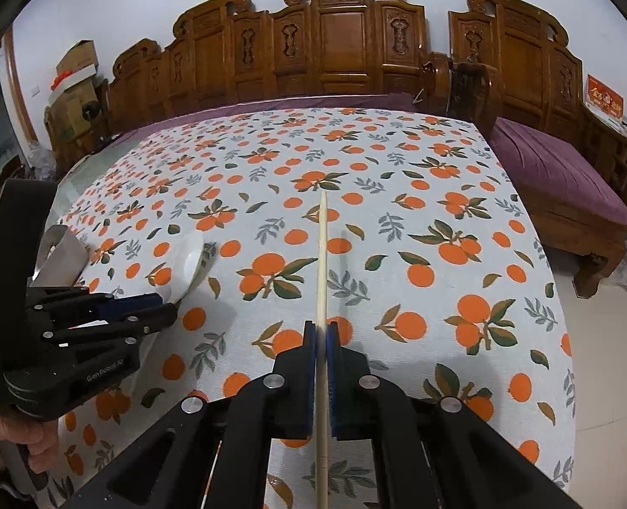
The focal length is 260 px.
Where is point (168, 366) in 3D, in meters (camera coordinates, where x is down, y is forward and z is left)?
(0.080, 0.158, 0.106)

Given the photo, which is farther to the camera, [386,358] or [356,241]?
[356,241]

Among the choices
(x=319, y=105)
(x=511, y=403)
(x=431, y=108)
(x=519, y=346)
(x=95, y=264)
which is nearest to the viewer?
(x=511, y=403)

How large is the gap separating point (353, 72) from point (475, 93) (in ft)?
1.933

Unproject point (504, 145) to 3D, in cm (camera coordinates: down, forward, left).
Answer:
(-29.9, 51.3, -50.1)

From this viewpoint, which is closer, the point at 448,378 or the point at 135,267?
the point at 448,378

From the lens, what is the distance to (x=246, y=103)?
1064 mm

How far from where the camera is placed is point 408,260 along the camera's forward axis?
0.199 meters

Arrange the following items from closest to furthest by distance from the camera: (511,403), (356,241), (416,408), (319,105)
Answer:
(416,408)
(511,403)
(356,241)
(319,105)

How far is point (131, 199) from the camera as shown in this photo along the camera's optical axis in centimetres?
34.4

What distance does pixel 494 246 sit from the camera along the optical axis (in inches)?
7.82

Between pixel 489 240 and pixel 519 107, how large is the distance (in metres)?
1.093

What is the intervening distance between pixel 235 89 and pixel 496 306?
1.383 meters

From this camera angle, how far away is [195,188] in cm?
32.3

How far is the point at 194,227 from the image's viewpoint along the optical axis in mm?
261

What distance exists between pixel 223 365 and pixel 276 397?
103 mm

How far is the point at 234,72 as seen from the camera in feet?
3.415

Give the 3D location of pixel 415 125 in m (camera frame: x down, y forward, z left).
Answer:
(-0.229, 0.397, -0.178)

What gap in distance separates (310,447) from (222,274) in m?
0.150

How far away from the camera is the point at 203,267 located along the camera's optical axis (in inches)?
8.65

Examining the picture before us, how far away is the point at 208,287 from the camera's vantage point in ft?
0.668

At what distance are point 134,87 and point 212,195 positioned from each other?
177.7 cm
